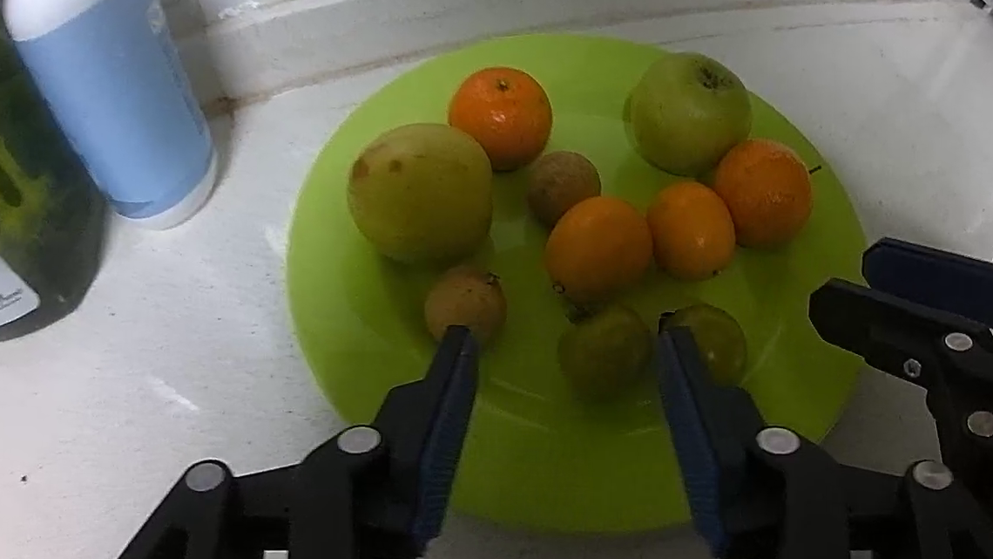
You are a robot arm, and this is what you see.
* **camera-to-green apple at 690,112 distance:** 196mm
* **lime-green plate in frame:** Yes
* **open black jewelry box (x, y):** No open black jewelry box visible
